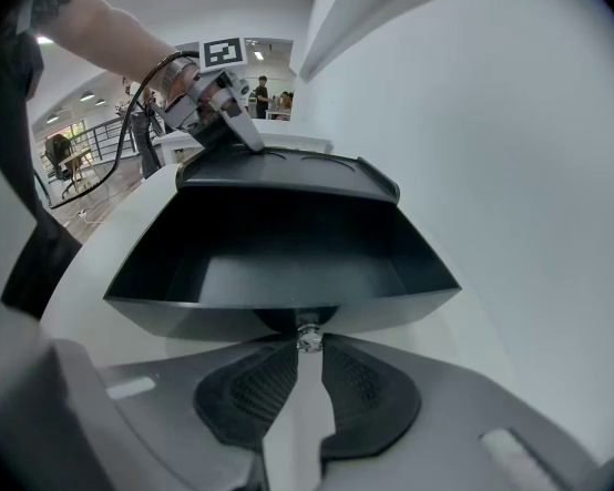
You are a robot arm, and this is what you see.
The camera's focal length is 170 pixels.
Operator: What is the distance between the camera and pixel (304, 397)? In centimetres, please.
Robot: 9.3
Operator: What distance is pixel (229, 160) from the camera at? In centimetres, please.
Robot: 18.7
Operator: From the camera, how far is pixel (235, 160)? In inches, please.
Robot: 7.4
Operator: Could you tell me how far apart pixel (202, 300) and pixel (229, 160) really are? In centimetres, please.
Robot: 16.6
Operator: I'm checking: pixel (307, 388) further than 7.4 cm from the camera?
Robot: yes
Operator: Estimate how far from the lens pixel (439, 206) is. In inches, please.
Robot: 10.1
